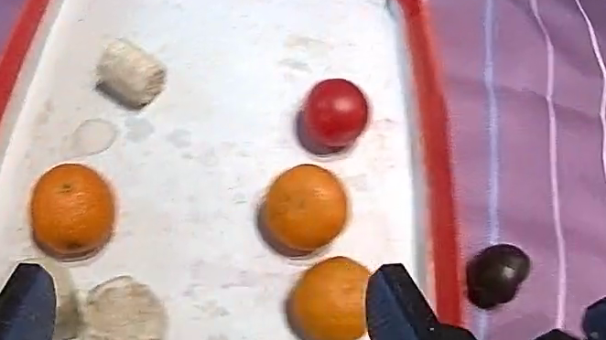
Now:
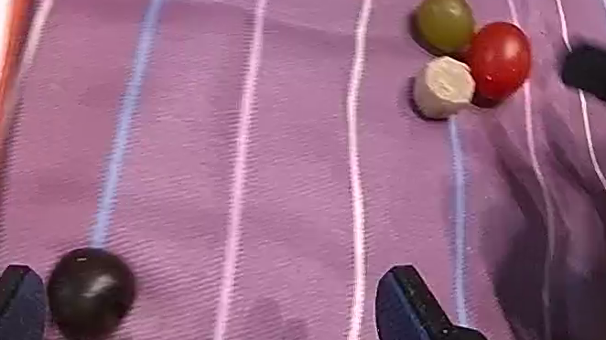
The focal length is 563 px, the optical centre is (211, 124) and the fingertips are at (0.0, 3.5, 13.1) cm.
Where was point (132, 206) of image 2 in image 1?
[507, 221]
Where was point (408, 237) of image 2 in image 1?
out of view
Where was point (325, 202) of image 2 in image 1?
[601, 224]
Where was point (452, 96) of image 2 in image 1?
out of view
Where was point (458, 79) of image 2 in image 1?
out of view
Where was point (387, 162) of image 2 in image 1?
out of view
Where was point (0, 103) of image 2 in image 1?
[430, 149]
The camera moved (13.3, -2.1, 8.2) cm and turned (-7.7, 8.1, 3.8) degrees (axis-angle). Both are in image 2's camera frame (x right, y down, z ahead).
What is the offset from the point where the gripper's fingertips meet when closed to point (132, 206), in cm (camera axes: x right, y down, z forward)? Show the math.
Match in image 1: (507, 221)
Lens distortion: too large to triangulate
Depth ≈ 18.1 cm
Right of the camera = (x - centre x) × depth / focal length = (132 - 211) × 18.1 / 563 = -2.5 cm
Down from the camera = (y - centre y) × depth / focal length = (206 - 124) × 18.1 / 563 = 2.6 cm
Offset = (right, down, depth) - fingertips = (-2.5, 2.6, 18.1) - (0.0, 3.5, 13.1) = (-2.5, -0.9, 5.0) cm
Between the fingers? no
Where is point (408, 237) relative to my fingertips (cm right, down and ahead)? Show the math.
Match in image 1: out of view, so can't triangulate
Depth ≈ 19.1 cm
Right of the camera ≈ 7.1 cm
Down from the camera ≈ 4.1 cm
Offset = (right, down, depth) - fingertips = (7.1, 4.1, 19.1) - (0.0, 3.5, 13.1) = (7.1, 0.6, 6.0) cm
Between the fingers? no
